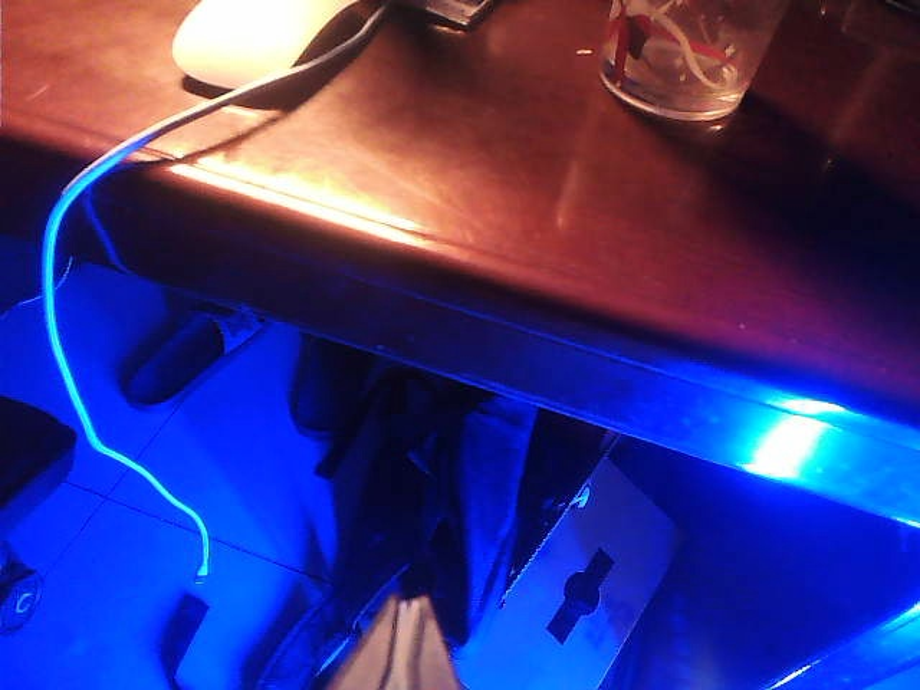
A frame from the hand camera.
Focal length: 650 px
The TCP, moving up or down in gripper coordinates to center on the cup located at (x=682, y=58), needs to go 5.0 cm up.
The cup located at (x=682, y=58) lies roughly 27.9 cm from the fingertips.
